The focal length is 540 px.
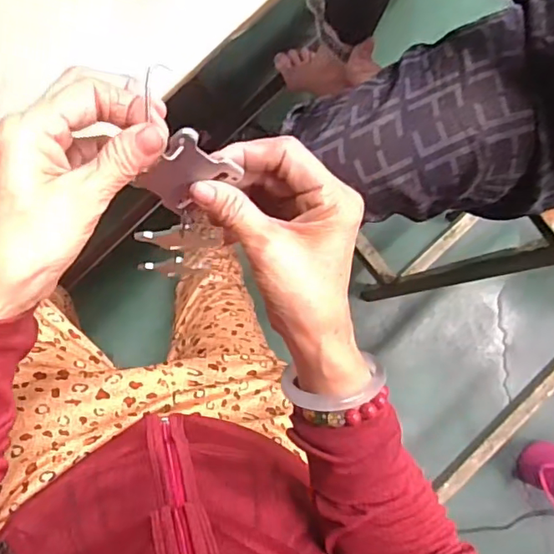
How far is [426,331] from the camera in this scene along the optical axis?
1.335 meters

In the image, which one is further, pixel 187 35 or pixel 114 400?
pixel 114 400

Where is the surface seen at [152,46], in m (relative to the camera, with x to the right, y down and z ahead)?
(-0.101, -0.178, 0.447)

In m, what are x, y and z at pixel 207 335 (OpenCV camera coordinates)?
(-0.087, 0.074, 0.658)

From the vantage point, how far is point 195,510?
28.8 centimetres

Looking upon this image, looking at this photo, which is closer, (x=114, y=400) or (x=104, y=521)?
(x=104, y=521)

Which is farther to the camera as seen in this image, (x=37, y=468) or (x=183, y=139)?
(x=37, y=468)

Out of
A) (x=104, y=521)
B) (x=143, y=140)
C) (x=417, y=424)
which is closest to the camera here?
(x=143, y=140)

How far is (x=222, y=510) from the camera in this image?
1.215 ft

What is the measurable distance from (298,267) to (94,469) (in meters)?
0.248

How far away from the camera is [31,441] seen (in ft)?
1.474

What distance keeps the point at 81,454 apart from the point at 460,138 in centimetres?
46.7

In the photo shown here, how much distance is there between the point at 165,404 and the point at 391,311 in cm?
87.9

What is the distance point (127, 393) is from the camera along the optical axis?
516 millimetres

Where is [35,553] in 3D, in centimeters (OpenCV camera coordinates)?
(-17.5, 20.1, 34.6)

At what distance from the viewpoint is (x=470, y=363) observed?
135.7 centimetres

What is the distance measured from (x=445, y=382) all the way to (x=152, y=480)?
1077mm

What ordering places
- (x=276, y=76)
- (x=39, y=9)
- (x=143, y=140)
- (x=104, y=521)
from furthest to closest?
(x=276, y=76)
(x=39, y=9)
(x=104, y=521)
(x=143, y=140)

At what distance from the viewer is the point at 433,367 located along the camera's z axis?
1.326 metres

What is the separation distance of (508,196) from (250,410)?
1.170 ft

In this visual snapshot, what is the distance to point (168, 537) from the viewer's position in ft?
0.866

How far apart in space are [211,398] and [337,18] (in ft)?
2.258

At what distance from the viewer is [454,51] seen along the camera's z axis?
61.2cm
